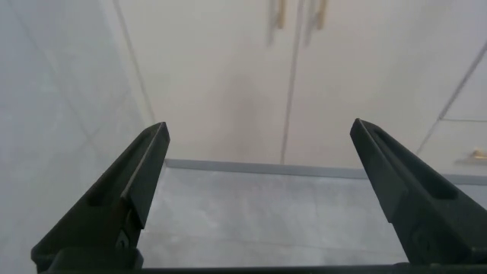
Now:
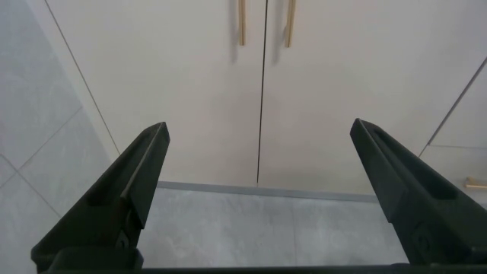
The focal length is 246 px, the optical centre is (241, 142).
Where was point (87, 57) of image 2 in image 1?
[141, 42]
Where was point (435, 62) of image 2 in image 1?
[447, 41]
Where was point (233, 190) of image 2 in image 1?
[258, 170]
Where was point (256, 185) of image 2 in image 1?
[281, 162]
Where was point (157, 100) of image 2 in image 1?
[199, 81]
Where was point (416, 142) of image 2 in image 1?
[430, 117]
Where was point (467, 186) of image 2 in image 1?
[476, 157]
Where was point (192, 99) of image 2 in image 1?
[230, 79]
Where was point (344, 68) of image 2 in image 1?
[367, 47]
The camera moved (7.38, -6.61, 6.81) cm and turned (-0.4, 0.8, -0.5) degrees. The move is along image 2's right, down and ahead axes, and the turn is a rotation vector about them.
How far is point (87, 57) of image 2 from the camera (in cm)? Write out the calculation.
Match in image 1: (141, 42)
Lens distortion: small
Corrected for the turn = (141, 42) rotated by (0.4, -0.8, 0.5) degrees = (138, 39)
Parallax in x = 138 − 87 = 51 px
Pixels from centre = 138 − 241 = -103 px
Depth = (focal length × move right − pixels from centre × move ahead) ÷ parallax = (246 × 7.38 − (-103) × 6.81) ÷ 51 = (1815.48 − (-701.43)) ÷ 51 = 2516.91 ÷ 51 = 49.4 cm
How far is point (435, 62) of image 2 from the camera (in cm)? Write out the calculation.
Match in image 1: (447, 41)
Lens distortion: too large to triangulate
Depth ≈ 42.8 cm
